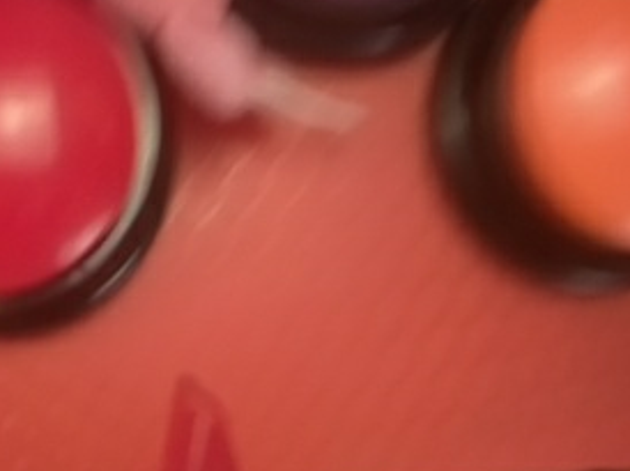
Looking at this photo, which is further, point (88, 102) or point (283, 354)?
point (283, 354)

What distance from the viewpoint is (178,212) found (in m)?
0.192

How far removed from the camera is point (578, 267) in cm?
19.8

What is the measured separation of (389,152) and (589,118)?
0.051m

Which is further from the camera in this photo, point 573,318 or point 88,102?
point 573,318

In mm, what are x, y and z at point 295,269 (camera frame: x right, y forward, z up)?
(-5, 198, -9)

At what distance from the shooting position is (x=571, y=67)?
17.5 cm

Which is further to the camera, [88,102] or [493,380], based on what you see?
[493,380]

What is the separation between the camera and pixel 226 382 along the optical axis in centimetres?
19.0

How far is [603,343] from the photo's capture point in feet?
0.711

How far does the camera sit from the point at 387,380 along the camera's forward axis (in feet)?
0.658

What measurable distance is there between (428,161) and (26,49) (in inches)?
4.20

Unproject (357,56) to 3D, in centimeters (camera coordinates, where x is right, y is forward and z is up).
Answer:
(1.1, 20.3, 4.6)

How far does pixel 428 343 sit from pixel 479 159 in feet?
0.163

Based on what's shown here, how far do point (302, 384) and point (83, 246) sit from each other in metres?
0.069

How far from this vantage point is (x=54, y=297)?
165 millimetres

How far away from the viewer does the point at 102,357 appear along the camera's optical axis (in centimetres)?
18.3

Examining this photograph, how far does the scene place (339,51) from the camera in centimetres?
19.9

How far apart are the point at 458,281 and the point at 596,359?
1.78 inches

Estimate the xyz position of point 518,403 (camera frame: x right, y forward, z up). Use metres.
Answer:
(0.055, 0.209, -0.045)

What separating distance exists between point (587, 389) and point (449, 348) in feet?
0.136
